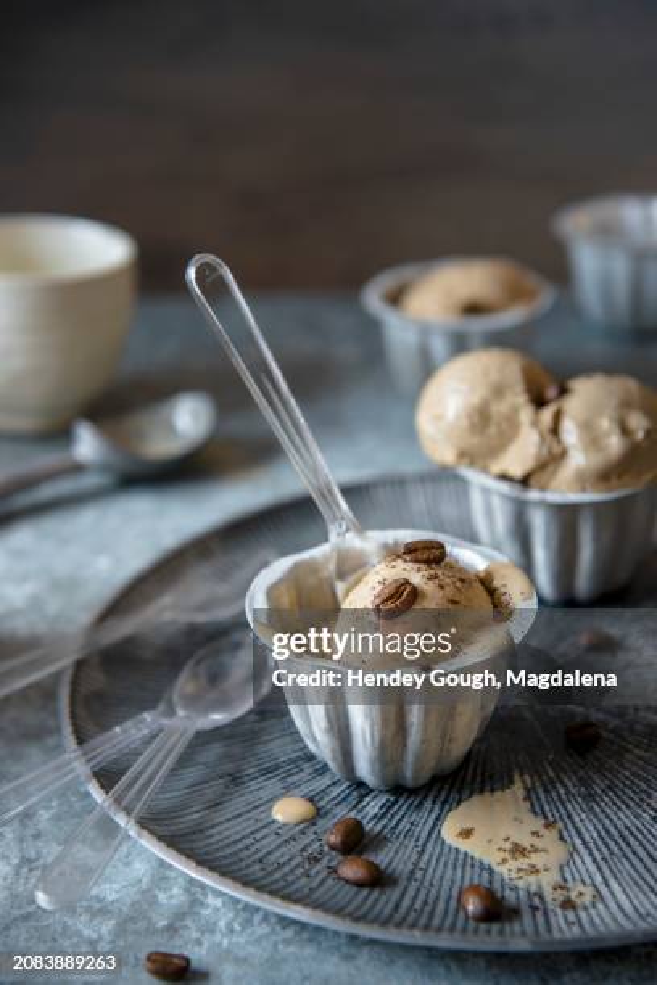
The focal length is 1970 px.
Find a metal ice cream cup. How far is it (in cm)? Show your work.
Position in the image: (401, 713)
Opposite edges: (266, 568), (462, 758)
Size in the image = √((462 - 266)² + (758 - 568)²) = 273 px
Actual size ≈ 6.8 cm
Depth = focal length · actual size / size in the image = 1970 · 6.8 / 273 = 49.1 cm
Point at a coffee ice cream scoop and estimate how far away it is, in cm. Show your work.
Position in the image: (417, 586)
Opposite edges: (351, 589), (482, 586)
Size in the image = √((482 - 351)² + (589 - 586)²) = 131 px
Actual size ≈ 3.4 cm
Depth = focal length · actual size / size in the image = 1970 · 3.4 / 131 = 51.1 cm
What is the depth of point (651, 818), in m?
0.484
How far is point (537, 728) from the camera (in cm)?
52.6
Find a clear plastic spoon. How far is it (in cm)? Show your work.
Position in the image: (282, 414)
Opposite edges: (198, 256), (359, 568)
Size in the image = √((359 - 198)² + (568 - 256)²) = 351 px
Actual size ≈ 9.6 cm
Depth = focal length · actual size / size in the image = 1970 · 9.6 / 351 = 53.9 cm
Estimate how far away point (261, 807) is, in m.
0.493
